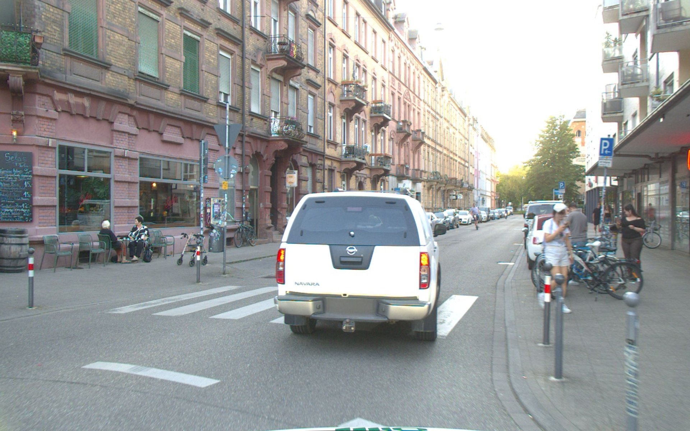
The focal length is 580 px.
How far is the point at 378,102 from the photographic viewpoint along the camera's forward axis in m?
41.5

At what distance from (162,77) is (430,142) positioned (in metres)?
47.7

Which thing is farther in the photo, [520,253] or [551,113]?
[551,113]

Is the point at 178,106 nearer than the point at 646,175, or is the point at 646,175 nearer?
the point at 178,106

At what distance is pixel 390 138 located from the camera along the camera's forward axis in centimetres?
4710

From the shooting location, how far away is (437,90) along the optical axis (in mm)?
68208

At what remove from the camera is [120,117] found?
1689 cm

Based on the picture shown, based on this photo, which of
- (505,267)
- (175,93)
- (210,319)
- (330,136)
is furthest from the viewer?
(330,136)

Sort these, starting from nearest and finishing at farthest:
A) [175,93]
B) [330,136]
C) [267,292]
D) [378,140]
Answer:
[267,292]
[175,93]
[330,136]
[378,140]

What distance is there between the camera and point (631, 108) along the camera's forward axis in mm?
28371

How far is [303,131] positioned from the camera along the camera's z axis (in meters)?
30.3

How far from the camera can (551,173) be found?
232 feet

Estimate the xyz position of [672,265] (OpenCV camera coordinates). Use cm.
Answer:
(827, 131, 1493)

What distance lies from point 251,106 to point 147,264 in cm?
1035

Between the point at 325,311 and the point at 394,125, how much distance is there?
43.2m

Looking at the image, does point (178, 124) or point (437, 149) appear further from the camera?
point (437, 149)

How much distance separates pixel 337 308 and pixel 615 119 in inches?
1252

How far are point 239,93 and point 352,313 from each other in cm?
1905

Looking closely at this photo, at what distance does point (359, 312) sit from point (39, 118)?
11499 mm

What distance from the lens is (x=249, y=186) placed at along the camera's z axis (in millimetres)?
24280

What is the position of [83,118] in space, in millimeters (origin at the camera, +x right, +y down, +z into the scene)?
(-7184, -2399, 15579)

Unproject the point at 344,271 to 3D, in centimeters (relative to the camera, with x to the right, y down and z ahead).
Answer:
(-6, 60, 618)

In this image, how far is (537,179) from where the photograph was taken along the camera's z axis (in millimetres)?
71341
